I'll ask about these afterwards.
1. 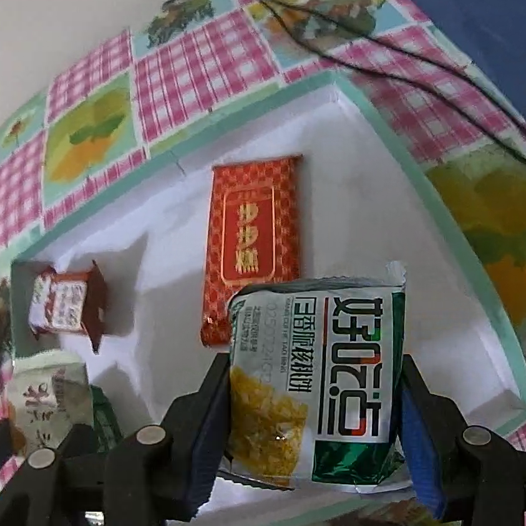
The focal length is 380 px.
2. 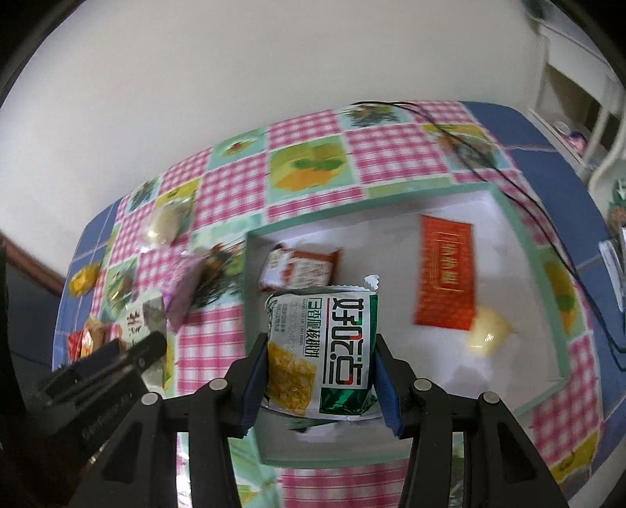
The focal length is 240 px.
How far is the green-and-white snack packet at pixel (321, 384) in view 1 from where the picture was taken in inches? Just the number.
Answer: 4.0
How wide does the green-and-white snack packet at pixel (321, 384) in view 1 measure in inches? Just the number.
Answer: 1.9
